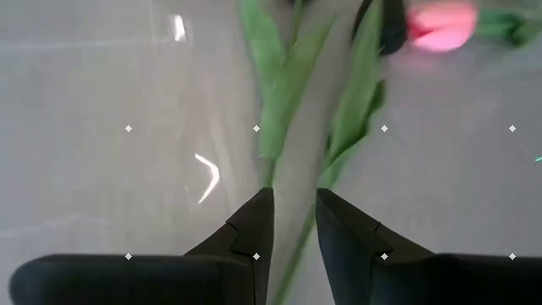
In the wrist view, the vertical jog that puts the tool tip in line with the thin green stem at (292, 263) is 4 cm down.
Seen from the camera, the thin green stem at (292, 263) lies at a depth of 13 cm.
